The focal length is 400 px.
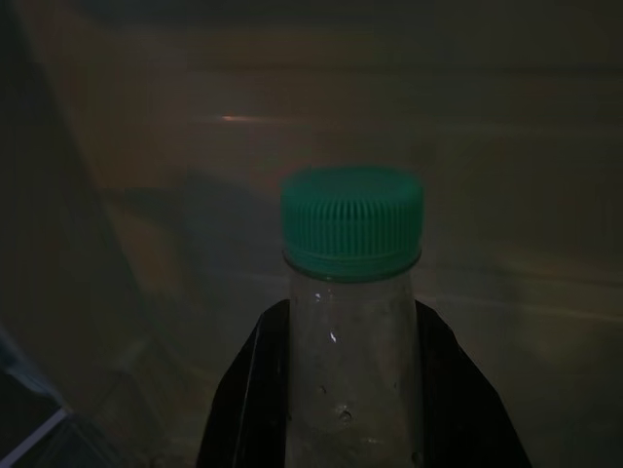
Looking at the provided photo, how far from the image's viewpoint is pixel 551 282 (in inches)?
7.21

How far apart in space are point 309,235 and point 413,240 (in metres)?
0.022

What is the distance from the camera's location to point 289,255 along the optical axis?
81 millimetres

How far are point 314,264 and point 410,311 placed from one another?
23mm

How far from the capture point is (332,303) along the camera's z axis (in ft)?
0.252

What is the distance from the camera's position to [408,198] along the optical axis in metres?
0.079

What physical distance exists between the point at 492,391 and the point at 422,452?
0.056 feet

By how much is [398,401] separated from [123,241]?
209 millimetres

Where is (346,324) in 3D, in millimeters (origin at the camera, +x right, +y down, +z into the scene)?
(7, 19, 77)

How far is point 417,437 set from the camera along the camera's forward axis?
81 millimetres

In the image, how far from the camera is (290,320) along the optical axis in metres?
0.085

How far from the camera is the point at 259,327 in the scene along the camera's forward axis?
85 mm

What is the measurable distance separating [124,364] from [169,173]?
0.153 m

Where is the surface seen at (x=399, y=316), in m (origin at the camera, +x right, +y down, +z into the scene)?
(0.018, 0.018, 0.079)

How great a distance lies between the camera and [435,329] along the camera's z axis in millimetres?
81

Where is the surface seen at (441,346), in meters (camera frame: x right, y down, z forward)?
(0.026, 0.023, 0.078)

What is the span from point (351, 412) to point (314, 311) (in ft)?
0.073

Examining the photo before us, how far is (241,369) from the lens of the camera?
0.075 metres
